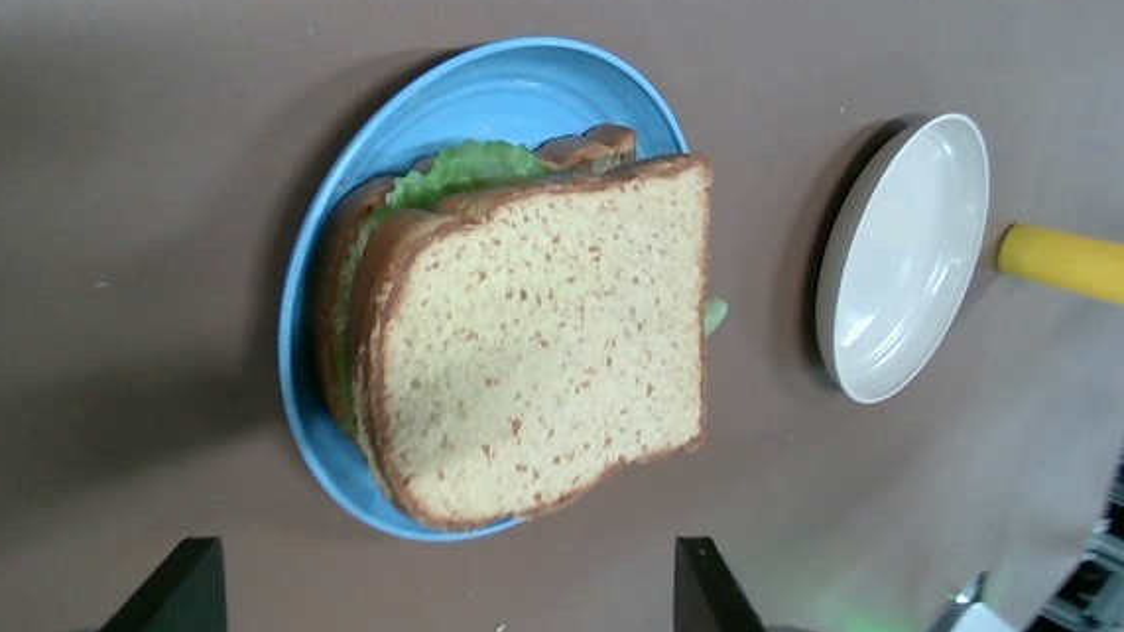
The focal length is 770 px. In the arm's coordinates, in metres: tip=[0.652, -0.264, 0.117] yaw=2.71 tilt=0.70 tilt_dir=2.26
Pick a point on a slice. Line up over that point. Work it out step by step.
Slice: pixel (526, 319)
Spot straight below the gripper: (277, 376)
Gap right in the image ≈ 0.069 m
Gap up in the image ≈ 0.012 m
Image right, in the arm's axes = (cos(yaw), sin(yaw)) = (cos(2.71), sin(2.71)) = (-0.908, 0.418)
Image up, in the arm's axes = (-sin(yaw), cos(yaw)) = (-0.418, -0.908)
Move = gap right × image right + gap up × image up = 0.069 × (-0.908, 0.418) + 0.012 × (-0.418, -0.908) = (-0.068, 0.018) m
Goal = tip + move = (0.652, -0.264) + (-0.068, 0.018) = (0.584, -0.246) m
Distance to move = √((-0.068)² + 0.018²) = 0.070 m
Already lined up (within 0.02 m)? 0.070 ≥ 0.02, so no
